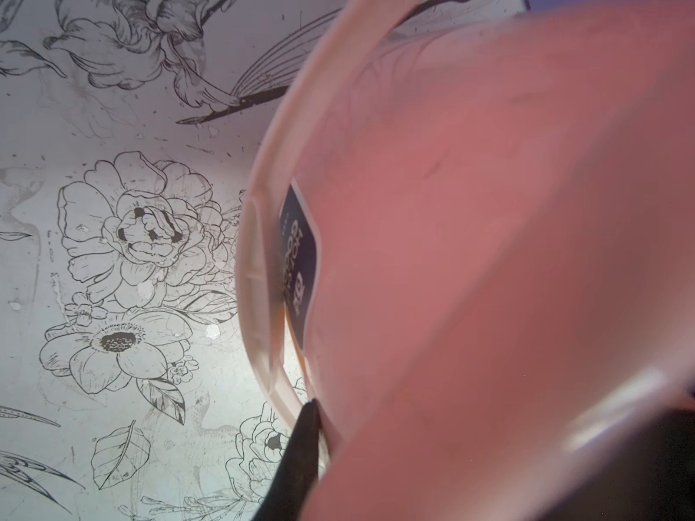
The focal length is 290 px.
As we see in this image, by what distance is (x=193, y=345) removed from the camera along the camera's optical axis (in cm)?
23.1

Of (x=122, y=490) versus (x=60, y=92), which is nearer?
(x=60, y=92)

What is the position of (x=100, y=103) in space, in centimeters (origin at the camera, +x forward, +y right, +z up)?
(18.7, -16.4, 9.8)

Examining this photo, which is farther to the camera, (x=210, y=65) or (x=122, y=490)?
(x=122, y=490)

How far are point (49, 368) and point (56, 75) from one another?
0.619ft

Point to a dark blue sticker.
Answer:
[299,266]

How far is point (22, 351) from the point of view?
19.9 centimetres

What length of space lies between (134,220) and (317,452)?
0.208m

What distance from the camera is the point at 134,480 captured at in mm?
237

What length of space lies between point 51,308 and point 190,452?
149 mm

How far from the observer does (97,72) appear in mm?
183

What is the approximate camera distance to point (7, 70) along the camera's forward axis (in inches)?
6.72

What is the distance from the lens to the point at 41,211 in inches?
7.40

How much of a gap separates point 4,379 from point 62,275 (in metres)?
0.081

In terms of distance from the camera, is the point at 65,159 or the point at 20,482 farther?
the point at 20,482

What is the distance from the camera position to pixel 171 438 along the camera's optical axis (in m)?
0.239

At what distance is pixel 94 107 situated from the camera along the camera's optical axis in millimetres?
186

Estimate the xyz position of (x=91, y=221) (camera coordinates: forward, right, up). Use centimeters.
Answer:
(19.7, -17.8, 2.6)
